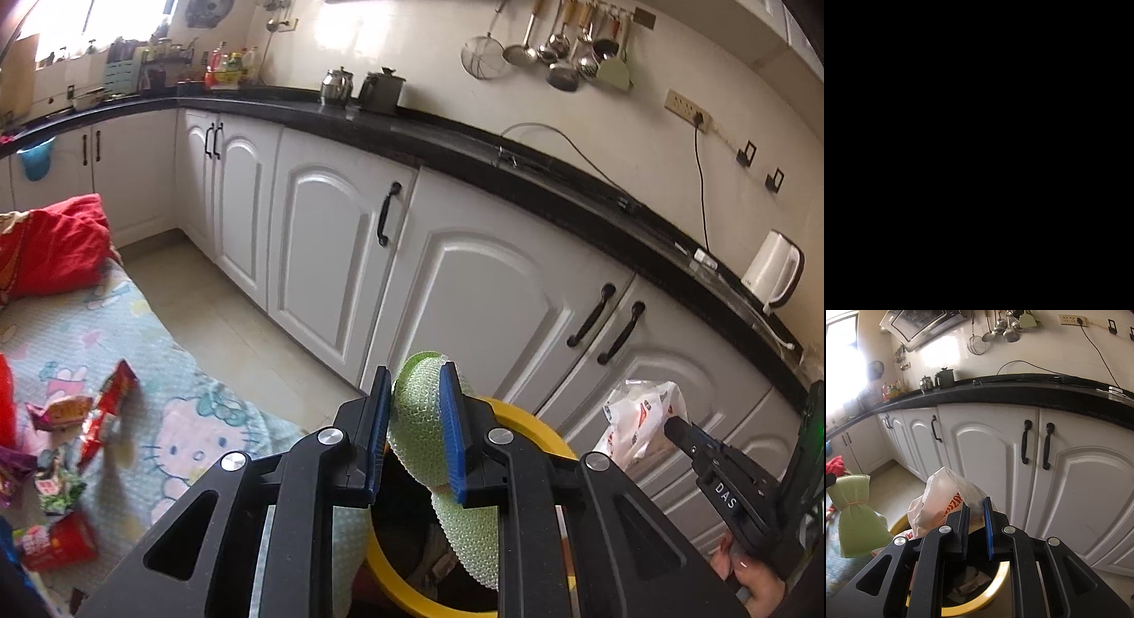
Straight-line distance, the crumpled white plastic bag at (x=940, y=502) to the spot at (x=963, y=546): 6.2 cm.
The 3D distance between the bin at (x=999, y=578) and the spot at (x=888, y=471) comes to 172.7 cm.
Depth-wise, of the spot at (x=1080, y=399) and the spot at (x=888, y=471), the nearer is the spot at (x=1080, y=399).
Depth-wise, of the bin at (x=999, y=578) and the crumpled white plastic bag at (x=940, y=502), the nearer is the crumpled white plastic bag.
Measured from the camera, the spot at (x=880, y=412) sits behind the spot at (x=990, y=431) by 63.5 cm.
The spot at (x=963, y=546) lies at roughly 6.9 cm from the camera.
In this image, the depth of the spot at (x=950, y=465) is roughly 68.5 cm.
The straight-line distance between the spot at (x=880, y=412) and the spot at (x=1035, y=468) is 137.6 cm.
